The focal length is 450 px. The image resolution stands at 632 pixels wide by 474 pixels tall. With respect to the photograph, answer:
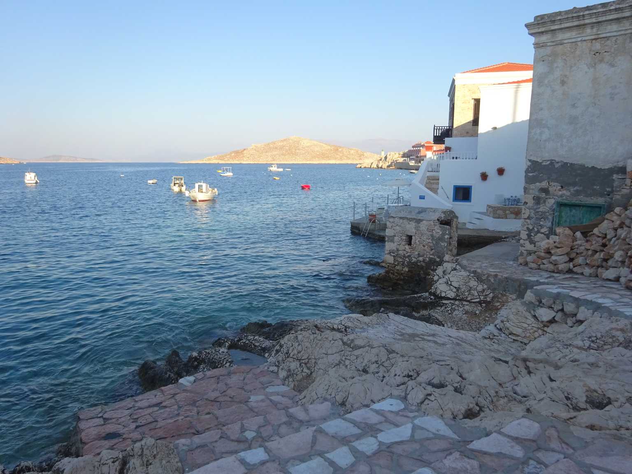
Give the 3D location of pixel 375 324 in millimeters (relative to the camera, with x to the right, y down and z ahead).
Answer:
(1326, 1950, 9953)

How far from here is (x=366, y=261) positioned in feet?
63.4

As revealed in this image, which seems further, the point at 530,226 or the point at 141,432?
the point at 530,226

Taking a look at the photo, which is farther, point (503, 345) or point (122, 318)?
point (122, 318)

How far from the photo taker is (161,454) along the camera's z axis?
4406 mm

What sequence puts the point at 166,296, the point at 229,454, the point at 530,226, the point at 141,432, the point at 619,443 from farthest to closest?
1. the point at 166,296
2. the point at 530,226
3. the point at 141,432
4. the point at 229,454
5. the point at 619,443

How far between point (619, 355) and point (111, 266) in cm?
1845

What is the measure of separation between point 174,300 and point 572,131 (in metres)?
12.3

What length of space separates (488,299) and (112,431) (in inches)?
358

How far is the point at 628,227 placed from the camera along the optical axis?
358 inches

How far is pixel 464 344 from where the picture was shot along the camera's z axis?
8352 millimetres

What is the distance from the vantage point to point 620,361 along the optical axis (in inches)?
228

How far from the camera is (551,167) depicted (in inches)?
444

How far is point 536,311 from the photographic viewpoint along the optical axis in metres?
9.24

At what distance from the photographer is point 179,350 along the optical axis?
10758 millimetres

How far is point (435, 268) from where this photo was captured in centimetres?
1408

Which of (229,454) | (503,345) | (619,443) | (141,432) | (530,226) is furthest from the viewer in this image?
(530,226)

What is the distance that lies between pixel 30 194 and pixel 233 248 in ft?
161

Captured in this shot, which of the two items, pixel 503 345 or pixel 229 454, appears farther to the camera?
pixel 503 345

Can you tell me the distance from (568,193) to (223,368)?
916 centimetres

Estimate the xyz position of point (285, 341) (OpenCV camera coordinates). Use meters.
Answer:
(-0.54, 1.87, 8.02)

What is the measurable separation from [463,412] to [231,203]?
149ft

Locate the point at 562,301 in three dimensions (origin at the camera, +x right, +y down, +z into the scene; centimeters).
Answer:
(487, 128, 881)
